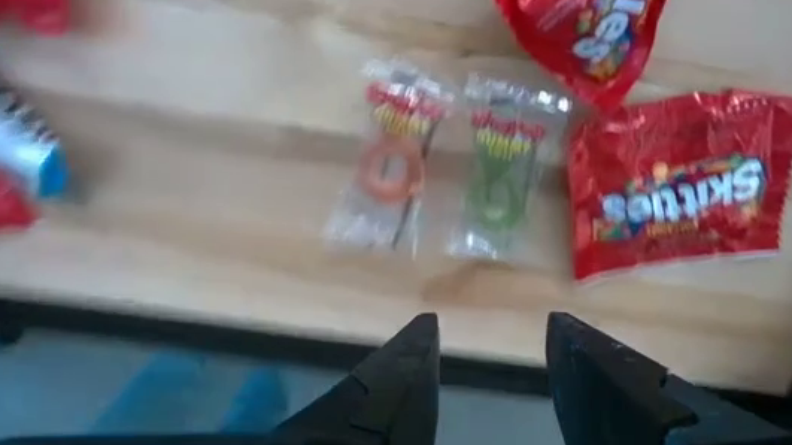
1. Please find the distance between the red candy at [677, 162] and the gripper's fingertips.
The red candy at [677, 162] is 0.114 m away.
